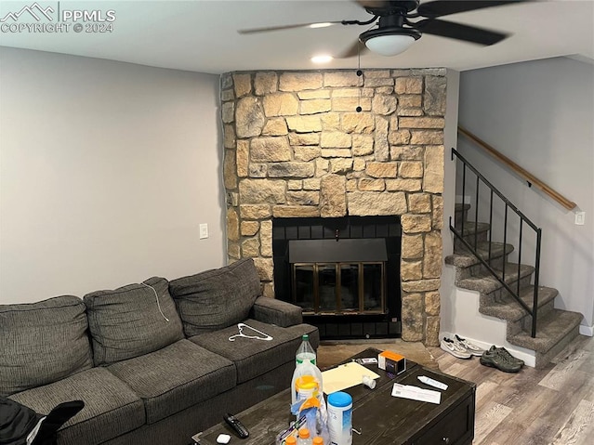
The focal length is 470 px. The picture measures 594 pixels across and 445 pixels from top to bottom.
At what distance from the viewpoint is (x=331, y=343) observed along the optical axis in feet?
12.8

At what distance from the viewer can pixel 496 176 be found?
469 cm

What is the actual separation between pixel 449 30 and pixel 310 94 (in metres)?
1.51

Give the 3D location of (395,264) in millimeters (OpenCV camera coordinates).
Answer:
(822, 349, 3934)

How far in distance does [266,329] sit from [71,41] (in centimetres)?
215

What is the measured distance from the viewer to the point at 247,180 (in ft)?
12.5

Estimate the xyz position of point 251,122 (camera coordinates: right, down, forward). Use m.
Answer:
(-0.36, -0.79, 3.72)

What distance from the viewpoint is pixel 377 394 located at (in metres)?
2.31

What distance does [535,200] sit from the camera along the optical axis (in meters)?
4.44

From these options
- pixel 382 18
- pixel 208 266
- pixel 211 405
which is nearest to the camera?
pixel 382 18

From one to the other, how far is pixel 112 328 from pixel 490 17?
265cm

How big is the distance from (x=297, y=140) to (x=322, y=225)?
71cm

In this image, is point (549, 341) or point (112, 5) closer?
point (112, 5)

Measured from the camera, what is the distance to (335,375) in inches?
97.3

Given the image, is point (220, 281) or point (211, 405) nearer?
point (211, 405)

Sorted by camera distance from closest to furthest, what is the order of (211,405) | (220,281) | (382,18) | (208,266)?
(382,18)
(211,405)
(220,281)
(208,266)

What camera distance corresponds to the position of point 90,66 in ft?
10.2

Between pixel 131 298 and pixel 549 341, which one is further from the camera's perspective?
pixel 549 341

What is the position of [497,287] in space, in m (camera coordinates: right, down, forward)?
(1.73, 0.56, 4.06)

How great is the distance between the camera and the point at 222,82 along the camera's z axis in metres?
3.82

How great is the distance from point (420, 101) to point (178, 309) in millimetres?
2430

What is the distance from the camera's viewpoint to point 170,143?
3608mm

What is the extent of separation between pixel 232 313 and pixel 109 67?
6.21 feet
